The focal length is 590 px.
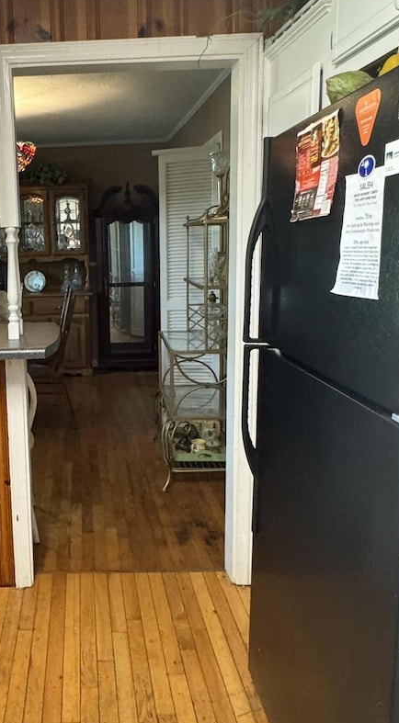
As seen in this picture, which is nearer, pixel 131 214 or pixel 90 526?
pixel 90 526

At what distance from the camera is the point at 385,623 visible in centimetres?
103

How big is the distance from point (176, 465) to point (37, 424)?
4.89ft

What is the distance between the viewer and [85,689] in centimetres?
190

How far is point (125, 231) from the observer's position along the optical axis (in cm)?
615

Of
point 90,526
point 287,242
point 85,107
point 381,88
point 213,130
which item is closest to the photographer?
point 381,88

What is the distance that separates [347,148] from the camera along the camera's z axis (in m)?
1.09

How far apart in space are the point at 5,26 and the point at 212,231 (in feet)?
6.66

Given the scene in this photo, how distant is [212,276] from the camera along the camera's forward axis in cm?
379

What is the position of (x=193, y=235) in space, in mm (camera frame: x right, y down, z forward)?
(-45, -890, 4107)

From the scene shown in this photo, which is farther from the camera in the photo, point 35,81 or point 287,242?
point 35,81

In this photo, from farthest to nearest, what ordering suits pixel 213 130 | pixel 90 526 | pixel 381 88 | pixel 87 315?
1. pixel 87 315
2. pixel 213 130
3. pixel 90 526
4. pixel 381 88

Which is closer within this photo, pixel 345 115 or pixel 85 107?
pixel 345 115

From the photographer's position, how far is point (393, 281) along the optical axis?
944 mm

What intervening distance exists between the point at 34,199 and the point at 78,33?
4.03 m

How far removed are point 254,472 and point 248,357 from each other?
50cm

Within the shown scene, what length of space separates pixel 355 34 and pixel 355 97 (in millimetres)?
417

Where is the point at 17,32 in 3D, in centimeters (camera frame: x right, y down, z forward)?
(-66, -119, 204)

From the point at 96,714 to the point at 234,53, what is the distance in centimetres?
224

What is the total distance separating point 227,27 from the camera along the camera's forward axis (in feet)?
6.80

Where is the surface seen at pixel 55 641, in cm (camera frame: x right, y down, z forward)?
(-52, 100, 212)

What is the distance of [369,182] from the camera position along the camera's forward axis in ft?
3.29

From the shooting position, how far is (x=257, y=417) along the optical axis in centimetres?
172
